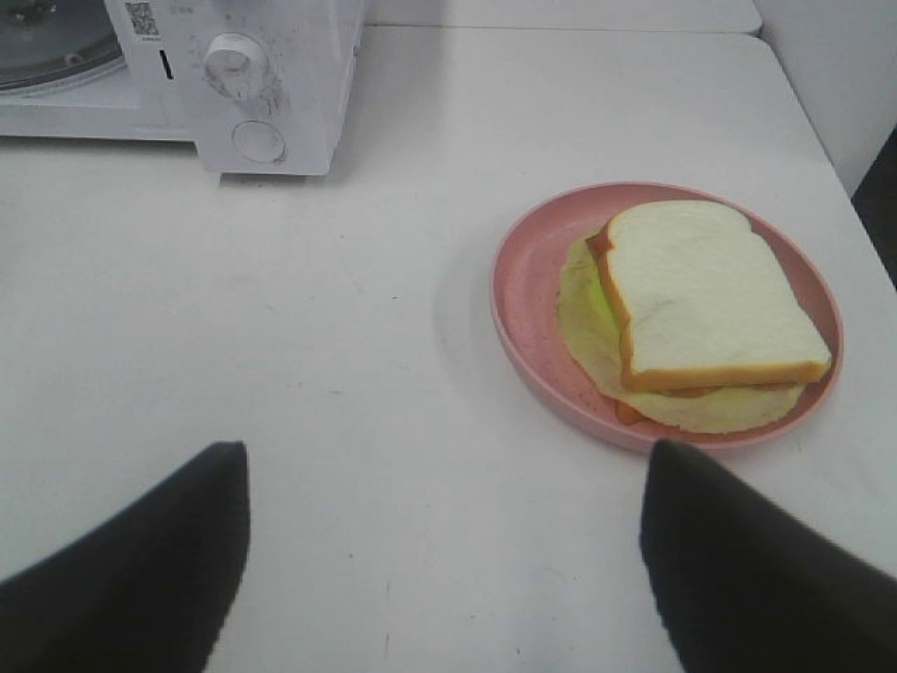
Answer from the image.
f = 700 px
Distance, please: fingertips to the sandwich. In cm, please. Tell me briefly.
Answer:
Distance is 29.8 centimetres.
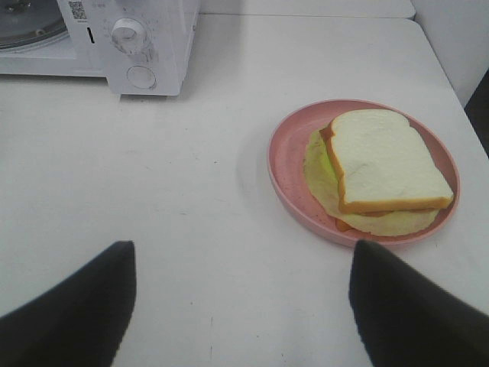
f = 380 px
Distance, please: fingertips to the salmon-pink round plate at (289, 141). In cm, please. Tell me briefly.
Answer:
Distance is 36.2 centimetres.
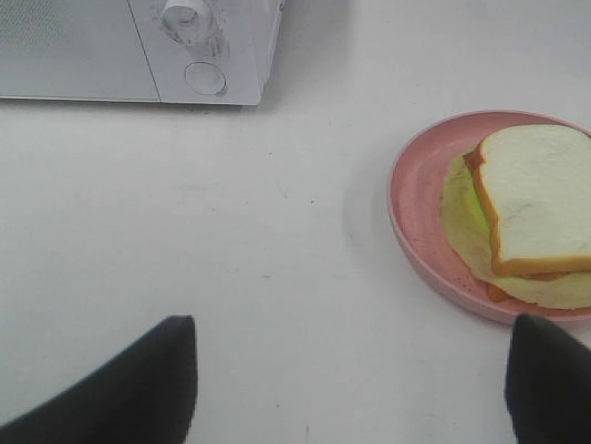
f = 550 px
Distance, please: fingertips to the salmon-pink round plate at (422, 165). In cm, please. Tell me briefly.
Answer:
Distance is 36.6 centimetres.
